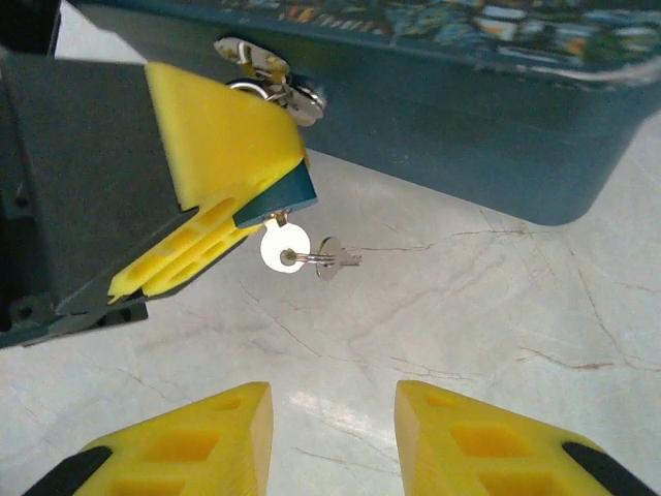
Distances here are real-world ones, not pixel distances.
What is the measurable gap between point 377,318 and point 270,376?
0.225 feet

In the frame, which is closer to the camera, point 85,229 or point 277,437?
point 85,229

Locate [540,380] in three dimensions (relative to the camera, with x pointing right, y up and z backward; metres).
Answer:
(0.081, -0.050, -0.152)

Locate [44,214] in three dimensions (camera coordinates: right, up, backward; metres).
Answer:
(-0.060, 0.007, -0.086)

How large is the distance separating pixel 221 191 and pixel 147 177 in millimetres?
16

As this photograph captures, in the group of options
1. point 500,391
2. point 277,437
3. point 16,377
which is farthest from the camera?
point 16,377

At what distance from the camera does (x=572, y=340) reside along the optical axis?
5.81 inches

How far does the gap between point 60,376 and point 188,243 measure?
27.3cm

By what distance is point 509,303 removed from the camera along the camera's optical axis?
0.518 feet

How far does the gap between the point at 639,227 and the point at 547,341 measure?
5.1cm

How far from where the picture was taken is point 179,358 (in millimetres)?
242

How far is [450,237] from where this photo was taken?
16.9cm

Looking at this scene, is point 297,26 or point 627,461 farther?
point 627,461

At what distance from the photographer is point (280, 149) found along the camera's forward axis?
10.3 cm

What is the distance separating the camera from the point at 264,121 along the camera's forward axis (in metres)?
0.102

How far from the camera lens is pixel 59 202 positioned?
8.6 centimetres

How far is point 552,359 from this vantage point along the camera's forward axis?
151 millimetres

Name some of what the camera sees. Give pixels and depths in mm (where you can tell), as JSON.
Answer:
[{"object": "dark teal box", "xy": [465, 124]}, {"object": "teal padlock", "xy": [281, 191], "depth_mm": 109}]
